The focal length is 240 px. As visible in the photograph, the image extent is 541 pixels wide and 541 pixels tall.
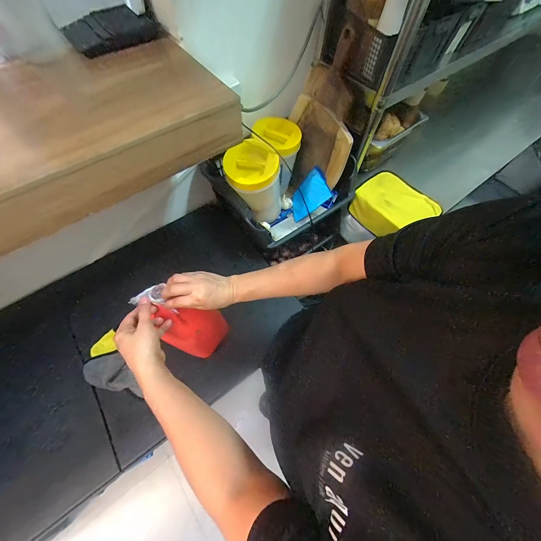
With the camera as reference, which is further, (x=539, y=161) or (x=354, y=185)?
(x=539, y=161)

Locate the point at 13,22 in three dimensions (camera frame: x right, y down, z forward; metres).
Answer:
(-0.536, -0.518, 0.509)

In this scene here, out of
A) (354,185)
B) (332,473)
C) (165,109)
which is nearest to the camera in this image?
(332,473)

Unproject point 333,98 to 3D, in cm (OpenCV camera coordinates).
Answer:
(18.4, -49.9, 70.8)

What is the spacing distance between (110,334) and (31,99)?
1.882 ft

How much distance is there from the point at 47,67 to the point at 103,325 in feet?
2.175

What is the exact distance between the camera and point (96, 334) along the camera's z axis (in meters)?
0.764

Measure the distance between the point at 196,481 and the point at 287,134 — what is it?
34.53 inches

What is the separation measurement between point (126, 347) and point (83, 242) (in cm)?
72.4

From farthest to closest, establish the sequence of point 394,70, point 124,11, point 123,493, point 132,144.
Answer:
1. point 123,493
2. point 394,70
3. point 124,11
4. point 132,144

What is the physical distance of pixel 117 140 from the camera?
400 mm

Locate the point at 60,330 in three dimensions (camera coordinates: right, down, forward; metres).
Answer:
(-0.620, 0.178, 0.718)

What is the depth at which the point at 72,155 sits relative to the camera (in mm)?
390

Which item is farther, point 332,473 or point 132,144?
point 132,144

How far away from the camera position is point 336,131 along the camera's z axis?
28.69 inches

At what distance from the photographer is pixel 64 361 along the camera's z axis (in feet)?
2.344

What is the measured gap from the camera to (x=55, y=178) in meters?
0.388

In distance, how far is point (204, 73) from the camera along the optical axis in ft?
1.604

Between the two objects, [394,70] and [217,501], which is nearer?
[217,501]

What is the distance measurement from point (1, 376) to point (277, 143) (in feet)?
3.418

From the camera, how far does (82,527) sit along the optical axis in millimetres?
1051

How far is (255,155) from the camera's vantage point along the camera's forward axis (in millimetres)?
713

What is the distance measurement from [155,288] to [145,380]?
17.5 centimetres
